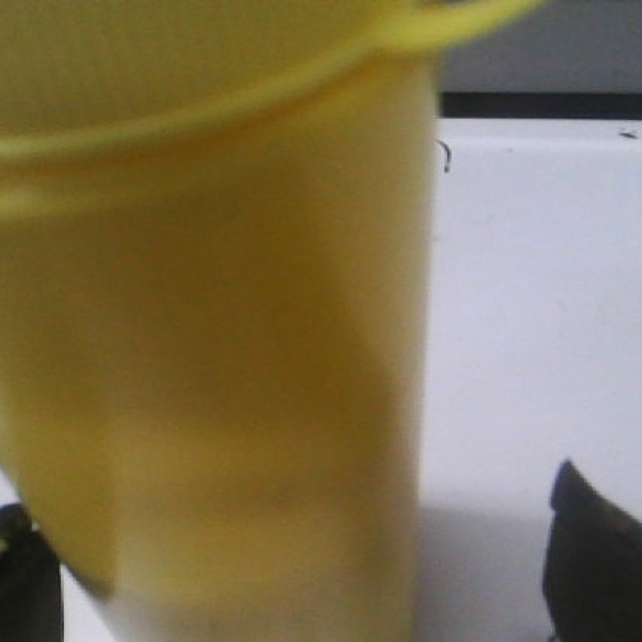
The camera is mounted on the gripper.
Prompt: Exercise: find the lateral displacement from the fingertips to the cup.
Response: Left by 0.013 meters.

Prompt: From the gripper's perspective, how far above or below its aim is the cup?
[A] down by 0.052 meters
[B] up by 0.052 meters
Response: B

